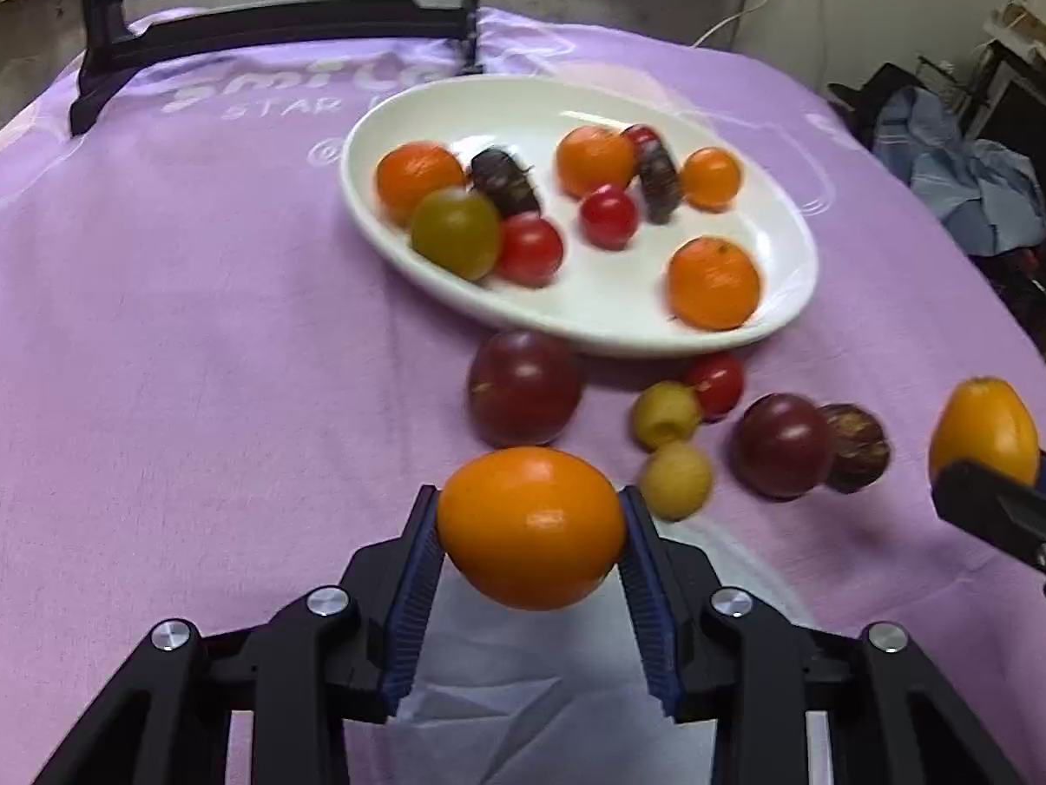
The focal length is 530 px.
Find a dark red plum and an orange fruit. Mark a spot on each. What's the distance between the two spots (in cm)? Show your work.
Dark red plum: pixel (523, 387), depth: about 16.8 cm
Orange fruit: pixel (530, 526), depth: about 9.6 cm
Offset across the image: about 2.3 cm
Depth offset = 16.8 - 9.6 = 7.2 cm
Straight-line distance = sqrt(offset across the image^2 + depth offset^2) = sqrt(2.3^2 + 7.2^2) = 7.6 cm
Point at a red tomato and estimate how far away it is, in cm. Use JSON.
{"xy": [716, 383], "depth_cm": 20.1}
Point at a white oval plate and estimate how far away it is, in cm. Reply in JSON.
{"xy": [786, 232], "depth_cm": 27.9}
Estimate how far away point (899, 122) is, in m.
0.856
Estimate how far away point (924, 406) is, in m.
0.241
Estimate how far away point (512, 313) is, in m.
0.181
